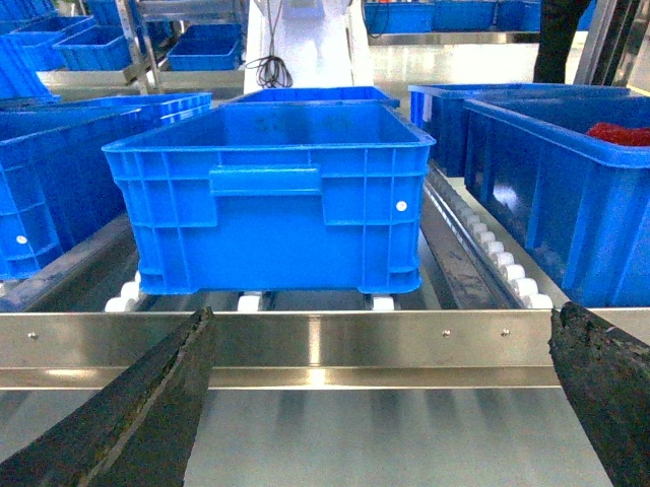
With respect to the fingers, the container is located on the left.
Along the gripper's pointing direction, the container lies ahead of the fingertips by 0.29 meters.
